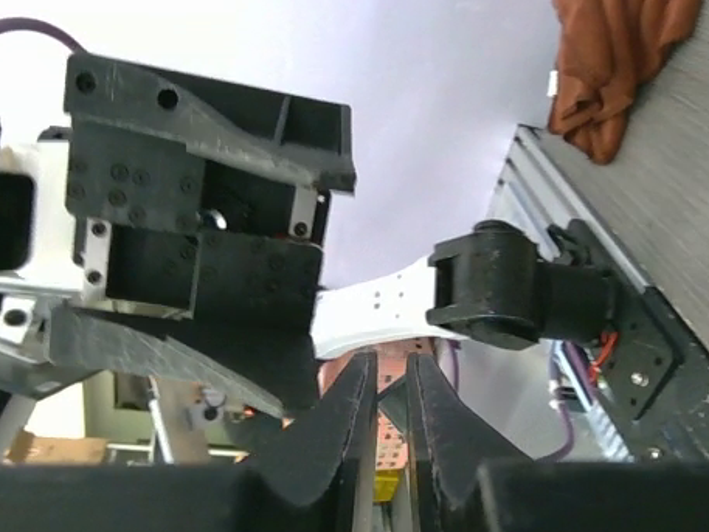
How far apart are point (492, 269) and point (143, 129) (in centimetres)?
28.0

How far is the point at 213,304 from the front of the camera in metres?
0.253

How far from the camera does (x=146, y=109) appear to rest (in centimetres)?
21.7

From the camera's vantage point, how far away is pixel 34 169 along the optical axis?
0.261 metres

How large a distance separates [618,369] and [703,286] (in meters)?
0.098

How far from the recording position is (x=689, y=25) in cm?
43.1

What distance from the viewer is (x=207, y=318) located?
25.1 cm

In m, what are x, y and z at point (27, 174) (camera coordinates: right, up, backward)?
(-0.132, 0.037, -0.257)

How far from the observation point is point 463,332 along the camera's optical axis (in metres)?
0.450

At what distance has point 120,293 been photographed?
0.260 metres

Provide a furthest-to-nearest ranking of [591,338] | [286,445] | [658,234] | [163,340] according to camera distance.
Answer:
[591,338]
[658,234]
[163,340]
[286,445]

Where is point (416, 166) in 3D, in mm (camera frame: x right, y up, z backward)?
(78, 122, -753)

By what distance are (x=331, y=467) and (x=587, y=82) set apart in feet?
1.616

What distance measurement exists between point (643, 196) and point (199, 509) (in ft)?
1.645

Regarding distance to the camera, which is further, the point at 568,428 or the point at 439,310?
the point at 568,428

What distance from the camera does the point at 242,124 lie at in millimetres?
231

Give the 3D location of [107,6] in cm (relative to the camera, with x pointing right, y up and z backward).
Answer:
(-24.1, 25.4, -62.4)

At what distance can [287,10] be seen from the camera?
63.7cm

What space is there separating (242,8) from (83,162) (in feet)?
1.488

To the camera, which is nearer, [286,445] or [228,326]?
[286,445]

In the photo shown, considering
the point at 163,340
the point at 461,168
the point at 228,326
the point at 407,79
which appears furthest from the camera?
the point at 461,168

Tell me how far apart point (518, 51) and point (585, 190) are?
0.208 meters

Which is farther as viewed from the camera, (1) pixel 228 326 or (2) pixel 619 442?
(2) pixel 619 442
